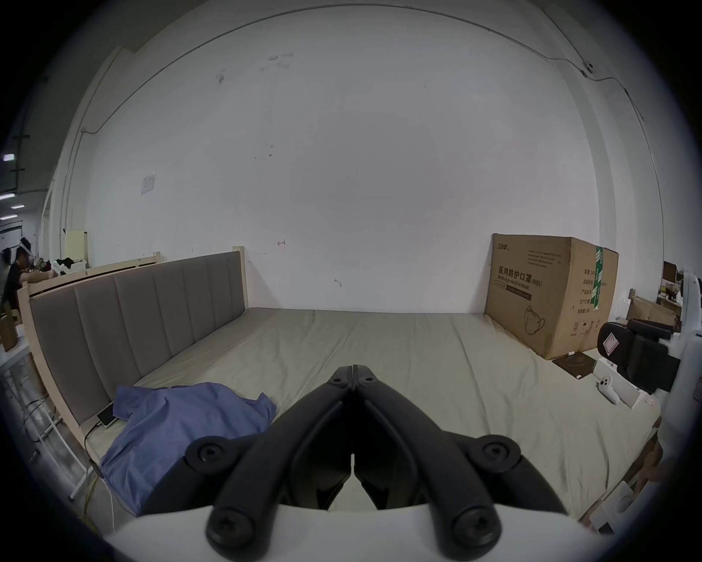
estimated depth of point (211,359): 60.3 cm.
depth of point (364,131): 96.7 cm.
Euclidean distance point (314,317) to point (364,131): 106.2 cm.
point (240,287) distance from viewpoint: 110.5 cm.
